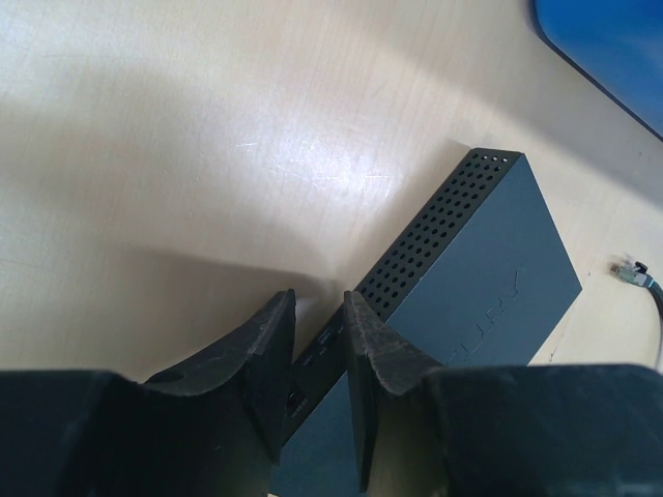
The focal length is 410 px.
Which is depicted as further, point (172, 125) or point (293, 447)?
point (293, 447)

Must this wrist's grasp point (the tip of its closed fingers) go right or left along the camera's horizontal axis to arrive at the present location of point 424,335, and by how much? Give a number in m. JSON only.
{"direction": "right", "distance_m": 0.041}

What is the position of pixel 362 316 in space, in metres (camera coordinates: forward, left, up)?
(0.112, -0.008, -0.017)

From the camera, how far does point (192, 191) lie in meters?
0.122

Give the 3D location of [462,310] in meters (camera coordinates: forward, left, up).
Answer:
(0.164, -0.052, -0.023)

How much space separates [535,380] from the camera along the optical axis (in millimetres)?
33

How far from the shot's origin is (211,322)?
137mm

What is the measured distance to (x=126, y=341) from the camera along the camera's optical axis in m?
0.125

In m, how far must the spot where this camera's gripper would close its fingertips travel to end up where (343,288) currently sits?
0.015

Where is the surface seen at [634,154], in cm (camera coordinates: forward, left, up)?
(24.3, -18.2, 6.0)

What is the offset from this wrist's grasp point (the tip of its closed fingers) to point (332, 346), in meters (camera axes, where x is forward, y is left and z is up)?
(0.001, -0.005, -0.018)

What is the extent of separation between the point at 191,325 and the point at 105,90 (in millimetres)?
74

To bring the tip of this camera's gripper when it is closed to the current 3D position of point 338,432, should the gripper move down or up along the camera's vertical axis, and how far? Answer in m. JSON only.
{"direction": "down", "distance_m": 0.049}

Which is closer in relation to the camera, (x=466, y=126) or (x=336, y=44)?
(x=336, y=44)

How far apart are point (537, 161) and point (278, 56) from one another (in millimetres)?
141

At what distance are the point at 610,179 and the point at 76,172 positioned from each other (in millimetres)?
268

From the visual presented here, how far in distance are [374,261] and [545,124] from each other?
11.2 cm

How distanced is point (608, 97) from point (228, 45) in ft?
0.670

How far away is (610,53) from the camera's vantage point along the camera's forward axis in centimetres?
16.1

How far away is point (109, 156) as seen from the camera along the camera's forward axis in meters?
0.109

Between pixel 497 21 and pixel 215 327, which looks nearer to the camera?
pixel 215 327

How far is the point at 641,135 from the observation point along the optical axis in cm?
24.1

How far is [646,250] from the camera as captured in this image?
289 millimetres

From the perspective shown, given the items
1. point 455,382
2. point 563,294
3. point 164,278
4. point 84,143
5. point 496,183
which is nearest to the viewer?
point 455,382

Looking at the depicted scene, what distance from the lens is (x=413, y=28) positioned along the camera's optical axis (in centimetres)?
14.4

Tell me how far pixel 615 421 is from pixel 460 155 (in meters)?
0.155

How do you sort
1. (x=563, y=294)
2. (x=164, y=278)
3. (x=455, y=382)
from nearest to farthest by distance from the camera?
(x=455, y=382), (x=164, y=278), (x=563, y=294)
